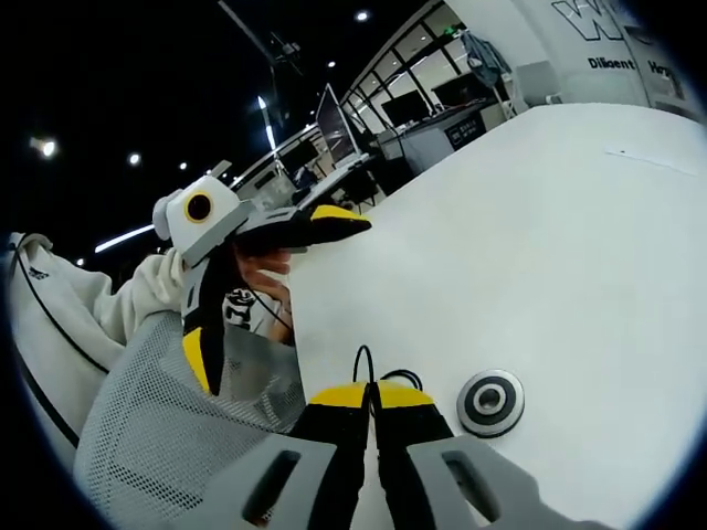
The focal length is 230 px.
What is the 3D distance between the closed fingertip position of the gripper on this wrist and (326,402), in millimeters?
50

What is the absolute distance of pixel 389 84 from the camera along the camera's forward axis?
3.197 metres

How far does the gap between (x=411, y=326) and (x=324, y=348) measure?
0.358 feet

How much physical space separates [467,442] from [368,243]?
1.249 feet

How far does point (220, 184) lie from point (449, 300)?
9.42 inches

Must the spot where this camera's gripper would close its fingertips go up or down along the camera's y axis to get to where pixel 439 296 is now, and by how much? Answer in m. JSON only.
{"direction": "up", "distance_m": 0.038}

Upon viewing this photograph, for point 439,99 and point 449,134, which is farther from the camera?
point 439,99

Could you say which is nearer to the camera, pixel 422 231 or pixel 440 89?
pixel 422 231

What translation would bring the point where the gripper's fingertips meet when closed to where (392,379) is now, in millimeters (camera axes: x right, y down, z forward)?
(18, 26, 53)

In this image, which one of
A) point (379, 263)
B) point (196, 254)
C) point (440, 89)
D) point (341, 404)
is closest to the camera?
point (341, 404)

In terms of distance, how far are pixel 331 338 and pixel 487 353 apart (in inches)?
6.94

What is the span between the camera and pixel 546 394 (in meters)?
0.096

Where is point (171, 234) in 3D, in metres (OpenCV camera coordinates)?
(-0.167, -0.032, 0.150)

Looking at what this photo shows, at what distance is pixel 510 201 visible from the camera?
26.6 cm

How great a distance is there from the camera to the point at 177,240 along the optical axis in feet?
0.506

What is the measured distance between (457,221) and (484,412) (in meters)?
0.261

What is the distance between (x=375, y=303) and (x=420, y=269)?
2.61 inches

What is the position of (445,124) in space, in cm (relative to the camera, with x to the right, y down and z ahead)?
(68.3, -125.8, 162.6)

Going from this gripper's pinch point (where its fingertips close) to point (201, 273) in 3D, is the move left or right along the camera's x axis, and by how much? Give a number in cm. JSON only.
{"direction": "left", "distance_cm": 14.3}

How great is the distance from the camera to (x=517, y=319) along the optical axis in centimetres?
15.0

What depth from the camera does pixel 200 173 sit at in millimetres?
3390

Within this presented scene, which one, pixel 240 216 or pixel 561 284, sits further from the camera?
pixel 240 216

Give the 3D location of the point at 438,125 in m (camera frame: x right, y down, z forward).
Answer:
(0.610, -1.234, 1.627)

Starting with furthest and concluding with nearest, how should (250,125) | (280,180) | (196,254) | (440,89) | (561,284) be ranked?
(280,180) → (250,125) → (440,89) → (196,254) → (561,284)

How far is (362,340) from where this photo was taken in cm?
23.5

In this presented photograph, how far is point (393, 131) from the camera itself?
7.830 ft

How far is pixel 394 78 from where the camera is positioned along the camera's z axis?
9.878 feet
